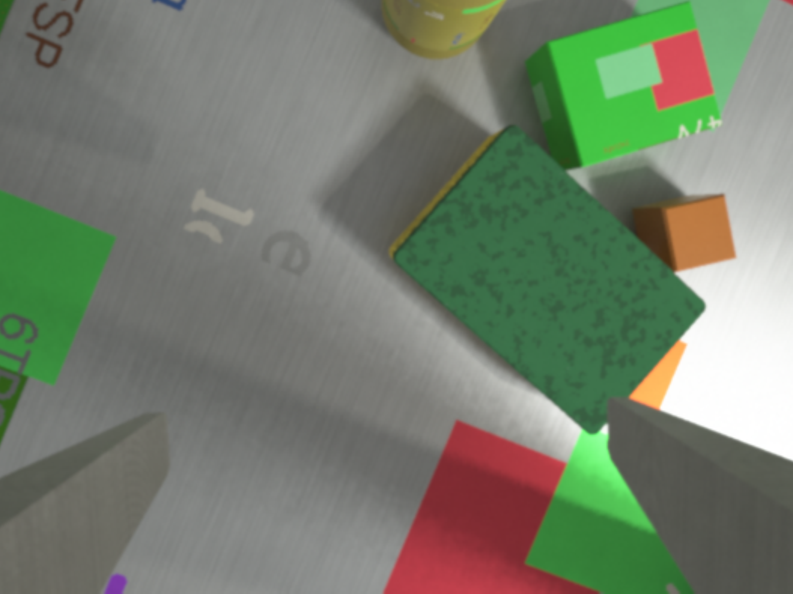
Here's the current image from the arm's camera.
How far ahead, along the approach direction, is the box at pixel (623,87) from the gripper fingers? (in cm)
11.8 centimetres
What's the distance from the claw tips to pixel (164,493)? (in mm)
187 millimetres
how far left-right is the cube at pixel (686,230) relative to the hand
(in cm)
12.6 centimetres to the right
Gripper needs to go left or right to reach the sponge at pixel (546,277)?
Right
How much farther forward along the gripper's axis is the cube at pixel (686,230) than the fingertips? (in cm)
11.9 centimetres
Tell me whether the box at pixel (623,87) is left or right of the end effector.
Right
